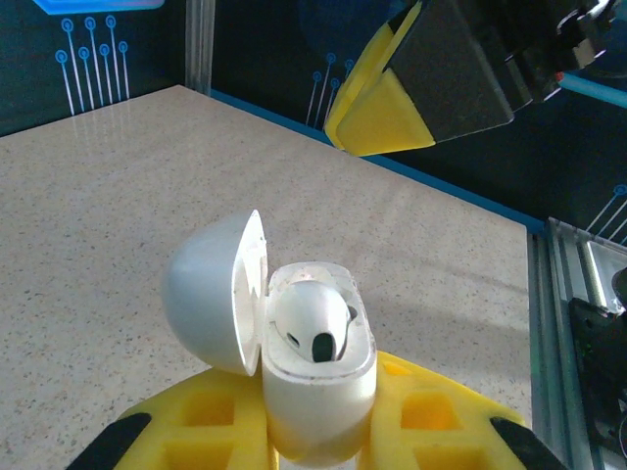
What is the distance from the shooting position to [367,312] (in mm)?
401

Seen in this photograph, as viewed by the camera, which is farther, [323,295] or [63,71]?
[63,71]

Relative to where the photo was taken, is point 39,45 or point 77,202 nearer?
point 77,202

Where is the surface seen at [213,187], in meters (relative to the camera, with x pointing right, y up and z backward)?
(-0.136, 0.064, -0.517)

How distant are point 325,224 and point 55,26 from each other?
1.495ft

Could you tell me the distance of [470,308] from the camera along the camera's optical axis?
43.8 cm

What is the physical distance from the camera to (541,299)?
1.637 feet

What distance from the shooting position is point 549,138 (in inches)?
23.53

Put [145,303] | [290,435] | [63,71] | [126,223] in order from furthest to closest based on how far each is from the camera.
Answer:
1. [63,71]
2. [126,223]
3. [145,303]
4. [290,435]

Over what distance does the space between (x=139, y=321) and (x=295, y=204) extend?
26.0 cm

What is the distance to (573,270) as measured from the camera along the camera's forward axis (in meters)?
0.547

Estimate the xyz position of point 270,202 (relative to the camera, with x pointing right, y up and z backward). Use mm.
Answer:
(-58, 44, -519)

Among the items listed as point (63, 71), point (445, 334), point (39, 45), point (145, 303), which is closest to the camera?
point (145, 303)

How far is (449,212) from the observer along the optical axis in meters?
0.600

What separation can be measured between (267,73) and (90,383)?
0.632 metres

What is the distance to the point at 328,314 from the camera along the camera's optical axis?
0.065 metres

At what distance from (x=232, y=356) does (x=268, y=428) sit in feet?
0.048

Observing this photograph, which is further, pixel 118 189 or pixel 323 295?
pixel 118 189

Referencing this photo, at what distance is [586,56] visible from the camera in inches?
5.63

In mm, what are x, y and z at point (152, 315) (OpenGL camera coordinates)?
(-145, -73, -343)

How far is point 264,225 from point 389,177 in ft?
0.890

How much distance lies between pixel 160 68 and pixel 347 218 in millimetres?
480

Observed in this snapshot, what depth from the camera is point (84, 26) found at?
55.0 centimetres
